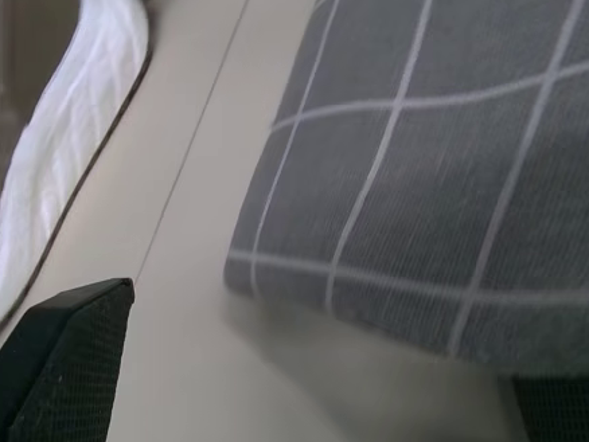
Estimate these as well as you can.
The distance between the lens and the spot at pixel (x=522, y=167) is 0.075 m.
Measured point to point, the spot at pixel (x=430, y=190) and the spot at pixel (x=253, y=333) are 0.073 m apart.
The camera depth at the spot at pixel (x=361, y=117) is 0.110 m.
In camera coordinates, the spot at pixel (x=430, y=190) has a depth of 0.086 m.
The vector from the spot at pixel (x=336, y=427) to the spot at pixel (x=361, y=117) has a length of 0.066 m.
The distance separating the spot at pixel (x=362, y=89) and the spot at pixel (x=522, y=167) is roughly 0.047 m.
